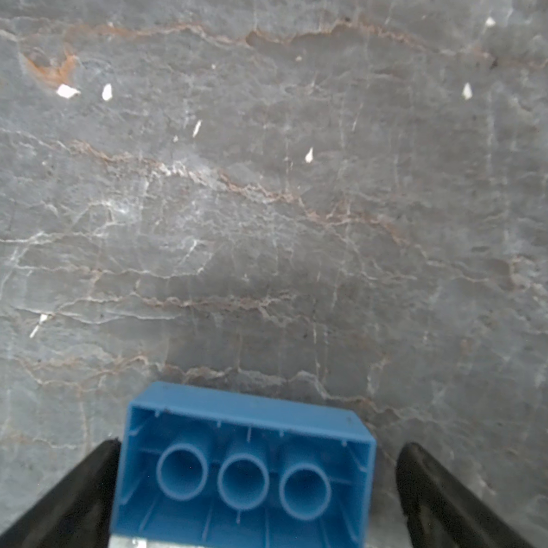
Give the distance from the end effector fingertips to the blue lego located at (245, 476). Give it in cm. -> approx. 0.8 cm
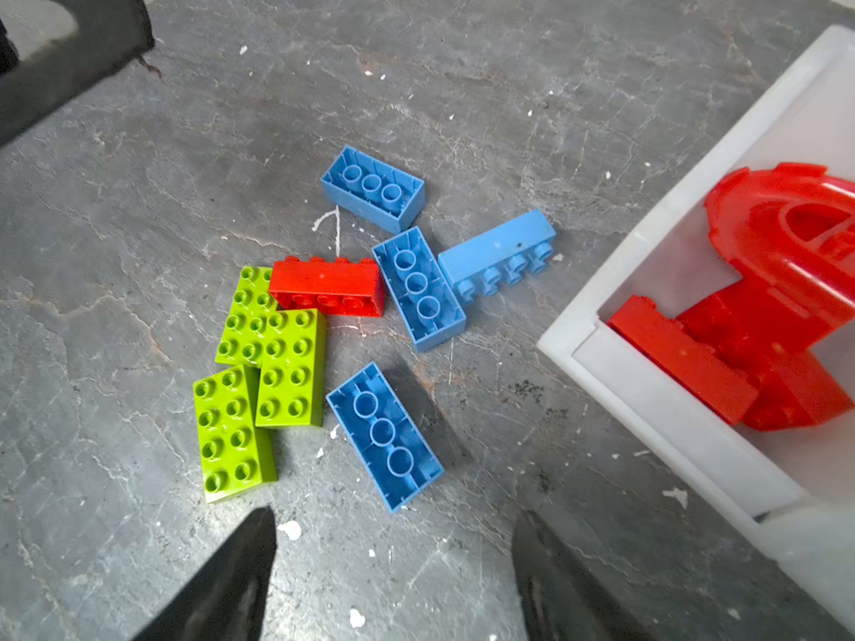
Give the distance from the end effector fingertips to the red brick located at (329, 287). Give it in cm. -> approx. 13.4 cm
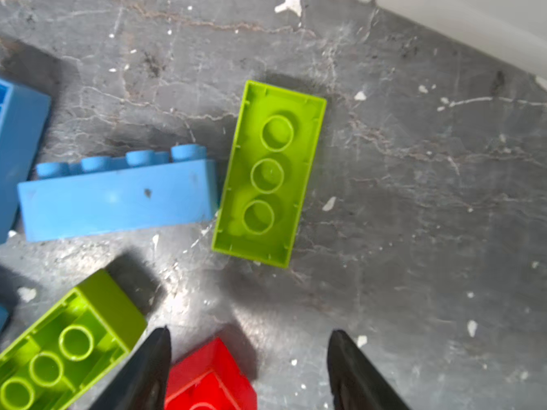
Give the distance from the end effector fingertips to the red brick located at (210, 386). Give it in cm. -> approx. 3.4 cm
